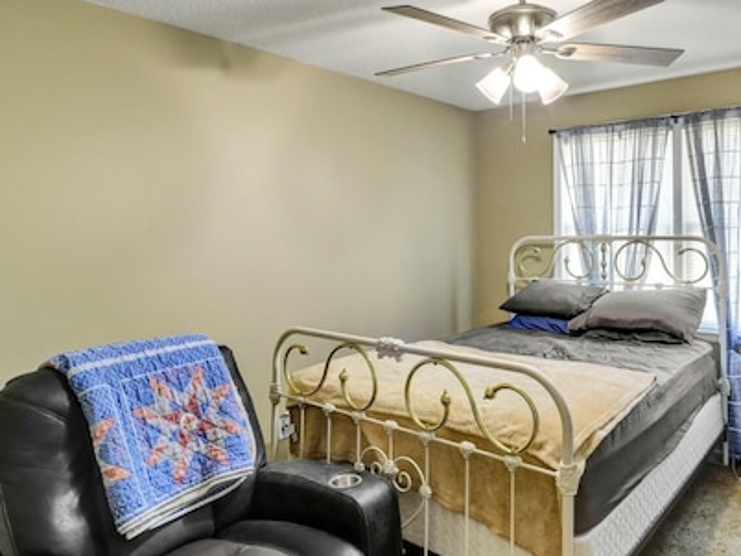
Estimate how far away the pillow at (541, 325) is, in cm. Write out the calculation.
Opposite edges: (509, 320), (568, 327)
Actual size ≈ 39.0 cm
Size in pixels = sqrt((568 - 509)^2 + (327 - 320)^2) = 59 px
Focal length ≈ 550 px
Distance from the camera = focal length * actual size / size in pixels = 550 * 39.0 / 59 = 363.6 cm
